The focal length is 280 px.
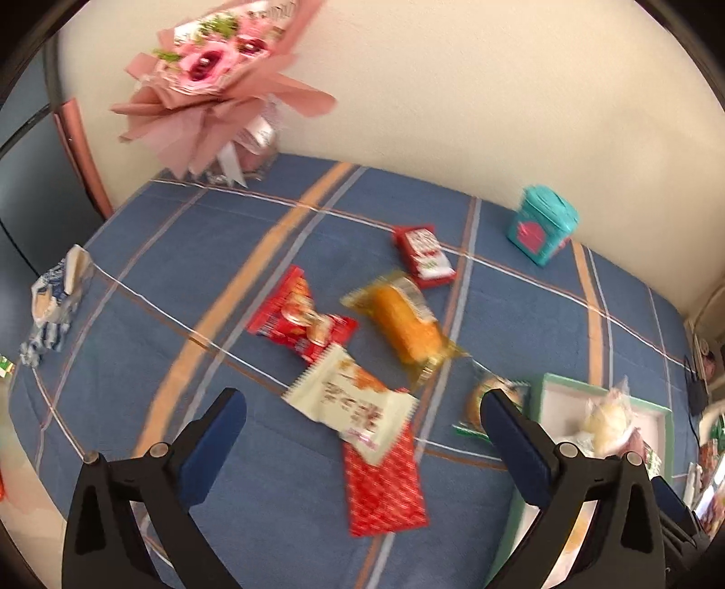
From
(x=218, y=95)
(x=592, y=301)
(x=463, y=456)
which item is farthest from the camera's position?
(x=592, y=301)

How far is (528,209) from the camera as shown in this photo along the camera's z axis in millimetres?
304

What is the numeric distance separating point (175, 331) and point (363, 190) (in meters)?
0.32

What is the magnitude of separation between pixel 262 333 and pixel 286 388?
0.186 ft

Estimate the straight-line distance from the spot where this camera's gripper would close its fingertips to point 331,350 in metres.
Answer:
0.11

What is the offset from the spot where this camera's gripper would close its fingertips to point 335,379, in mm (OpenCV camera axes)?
(-20, 20, 87)

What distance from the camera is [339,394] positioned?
0.682 ft

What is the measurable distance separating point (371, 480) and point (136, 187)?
2.243 ft

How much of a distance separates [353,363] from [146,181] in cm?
61.6

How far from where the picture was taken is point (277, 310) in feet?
0.72

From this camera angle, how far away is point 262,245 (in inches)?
12.75

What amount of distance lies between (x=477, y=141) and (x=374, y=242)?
0.881 feet

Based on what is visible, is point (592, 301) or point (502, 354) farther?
point (592, 301)

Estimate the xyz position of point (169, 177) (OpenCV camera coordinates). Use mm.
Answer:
(-401, -280, 432)

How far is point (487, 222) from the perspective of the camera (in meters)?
0.38

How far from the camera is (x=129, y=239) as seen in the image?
33.2 cm

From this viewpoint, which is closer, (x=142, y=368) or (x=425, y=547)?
(x=425, y=547)

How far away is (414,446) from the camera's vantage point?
0.21m

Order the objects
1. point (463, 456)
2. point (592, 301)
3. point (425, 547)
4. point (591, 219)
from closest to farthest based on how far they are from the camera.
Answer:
point (425, 547) → point (463, 456) → point (592, 301) → point (591, 219)

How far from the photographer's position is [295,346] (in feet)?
0.77

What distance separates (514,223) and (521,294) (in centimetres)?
11.2

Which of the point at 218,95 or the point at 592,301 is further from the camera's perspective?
the point at 592,301

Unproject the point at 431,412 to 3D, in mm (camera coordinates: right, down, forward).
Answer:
(62, 89, 230)

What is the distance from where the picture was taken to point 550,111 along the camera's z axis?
27.1 cm

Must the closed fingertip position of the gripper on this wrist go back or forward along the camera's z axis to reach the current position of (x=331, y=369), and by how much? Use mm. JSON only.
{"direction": "forward", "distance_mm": 96}

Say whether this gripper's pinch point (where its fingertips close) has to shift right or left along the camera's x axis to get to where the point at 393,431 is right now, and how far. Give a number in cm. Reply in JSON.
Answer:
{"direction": "right", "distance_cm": 2.5}

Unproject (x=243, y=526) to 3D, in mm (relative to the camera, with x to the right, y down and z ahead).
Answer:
(-97, 177, 163)
